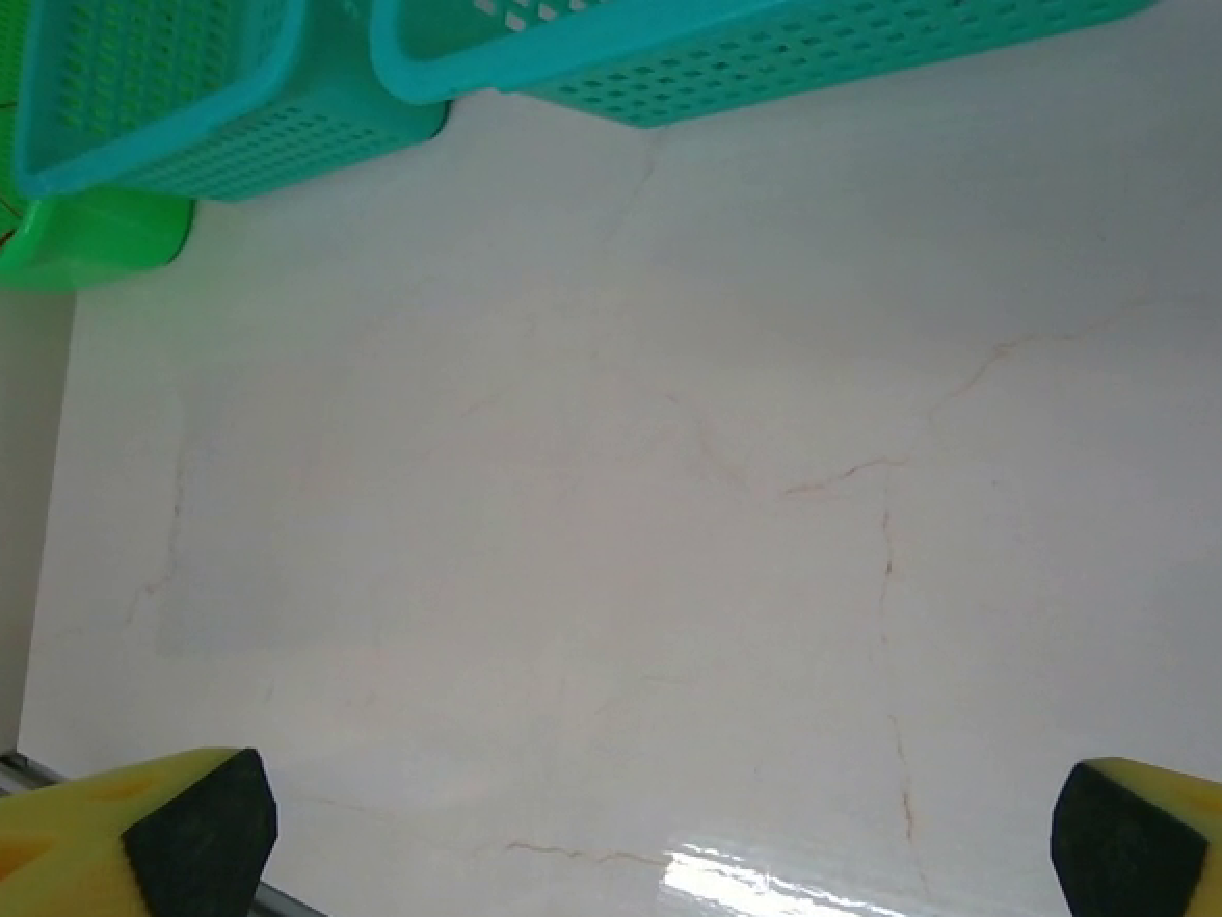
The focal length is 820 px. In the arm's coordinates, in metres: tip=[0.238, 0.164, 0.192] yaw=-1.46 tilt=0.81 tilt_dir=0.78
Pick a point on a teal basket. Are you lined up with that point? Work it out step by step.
Teal basket: pixel (568, 40)
Spot straight below the gripper: (986, 683)
Gap right in the picture ≈ -0.079 m
Gap up in the picture ≈ 0.176 m
Picture right, in the arm's axes = (cos(yaw), sin(yaw)) = (cos(-1.46), sin(-1.46)) = (0.111, -0.994)
Picture up, in the arm's axes = (-sin(yaw), cos(yaw)) = (0.994, 0.111)
Move = gap right × picture right + gap up × picture up = -0.079 × (0.111, -0.994) + 0.176 × (0.994, 0.111) = (0.166, 0.098) m
New position = tip + move = (0.238, 0.164) + (0.166, 0.098) = (0.404, 0.262) m
Distance to move = √(0.166² + 0.098²) = 0.193 m
Lined up (within 0.02 m)? 0.193 ≥ 0.02, so no
